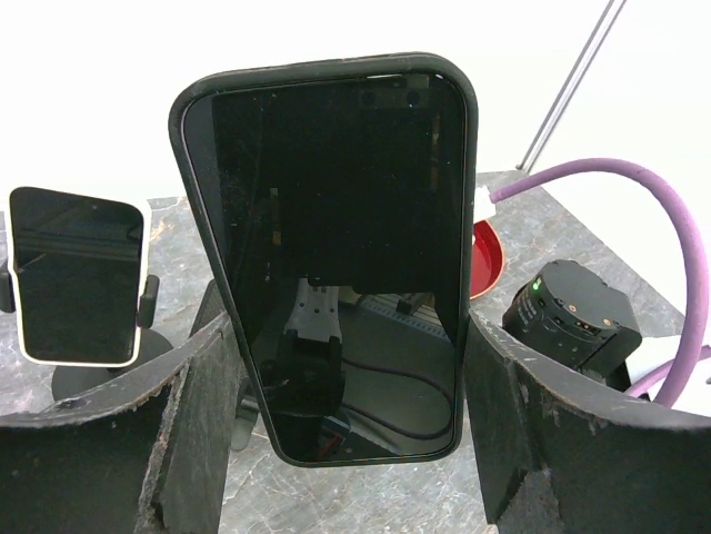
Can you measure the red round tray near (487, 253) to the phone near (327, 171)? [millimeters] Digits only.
638
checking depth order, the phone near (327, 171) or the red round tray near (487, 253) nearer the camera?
phone
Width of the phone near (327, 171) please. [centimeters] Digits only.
7.4
